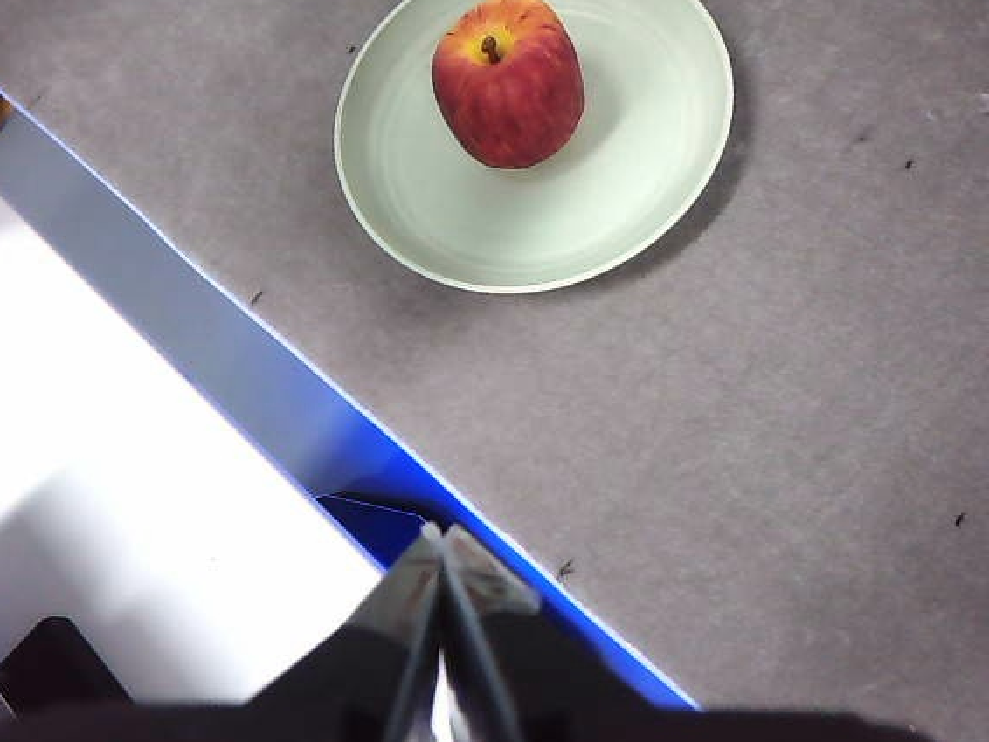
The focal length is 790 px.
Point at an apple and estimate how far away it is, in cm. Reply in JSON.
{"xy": [505, 72], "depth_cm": 35.7}
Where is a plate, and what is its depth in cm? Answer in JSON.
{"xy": [553, 224], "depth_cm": 40.2}
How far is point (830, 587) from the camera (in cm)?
33.2
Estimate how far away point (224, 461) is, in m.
0.408
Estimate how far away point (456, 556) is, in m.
0.120
